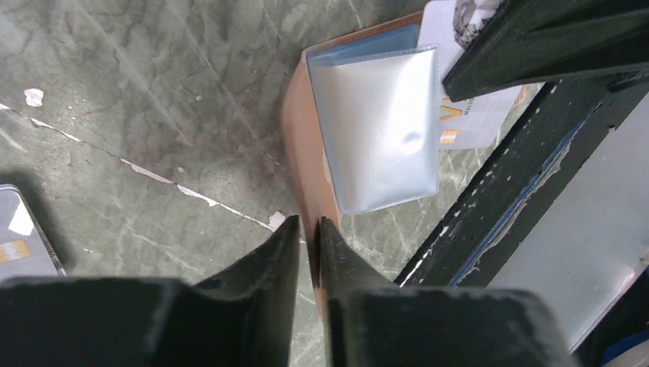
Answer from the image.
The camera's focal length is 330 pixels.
Measured left/right from the fingertips, the thin silver-grey credit card located at (477,115) sits 8.5 cm to the right.
The fingertips would come level with the thin silver-grey credit card located at (477,115) after a forward move of 5.4 cm.
